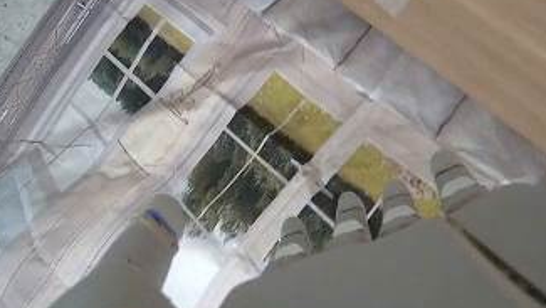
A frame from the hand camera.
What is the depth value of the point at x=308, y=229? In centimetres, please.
50.3cm
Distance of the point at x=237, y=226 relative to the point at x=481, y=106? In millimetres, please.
386mm
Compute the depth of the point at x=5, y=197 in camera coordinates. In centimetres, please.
74.3cm
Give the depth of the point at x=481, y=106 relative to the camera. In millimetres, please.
533mm
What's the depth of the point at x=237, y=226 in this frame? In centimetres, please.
54.2cm
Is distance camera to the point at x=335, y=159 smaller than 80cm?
yes
